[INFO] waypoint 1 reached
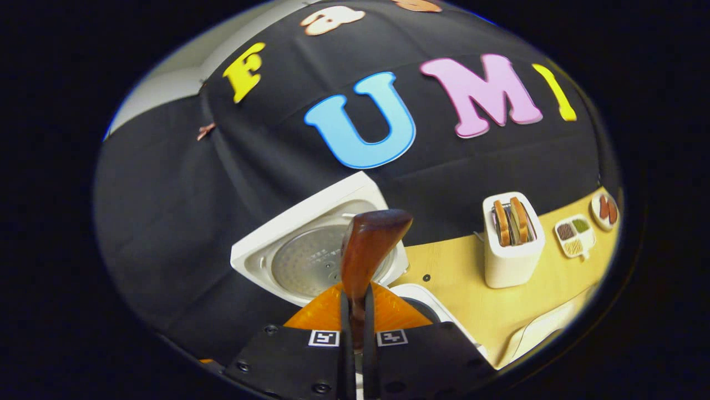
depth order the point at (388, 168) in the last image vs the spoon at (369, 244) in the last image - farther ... the point at (388, 168) in the last image
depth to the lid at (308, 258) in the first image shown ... 0.22 m
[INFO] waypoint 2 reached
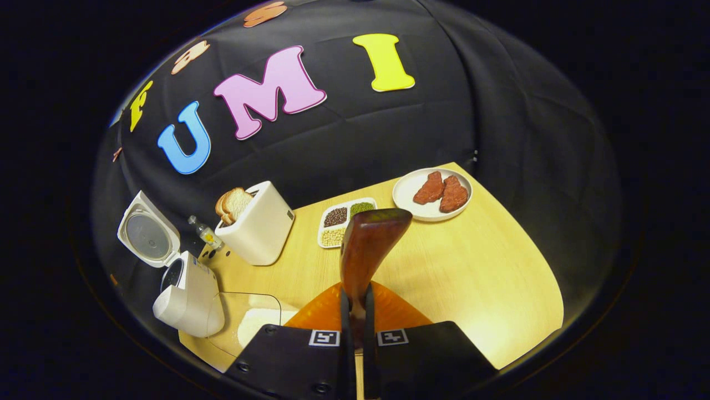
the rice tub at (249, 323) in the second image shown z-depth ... 0.25 m
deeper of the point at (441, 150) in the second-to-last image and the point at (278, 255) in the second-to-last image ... the point at (441, 150) in the second-to-last image
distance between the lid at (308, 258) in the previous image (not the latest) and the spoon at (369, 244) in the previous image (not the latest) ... 0.16 m
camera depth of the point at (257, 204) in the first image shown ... 0.59 m
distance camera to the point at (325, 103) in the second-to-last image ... 0.46 m
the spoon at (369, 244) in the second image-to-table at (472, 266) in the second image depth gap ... 0.14 m
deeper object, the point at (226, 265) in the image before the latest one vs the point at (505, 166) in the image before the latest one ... the point at (226, 265) in the image before the latest one
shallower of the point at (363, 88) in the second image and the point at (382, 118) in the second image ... the point at (363, 88) in the second image
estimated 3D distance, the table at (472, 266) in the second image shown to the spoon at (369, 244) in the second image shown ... 0.25 m
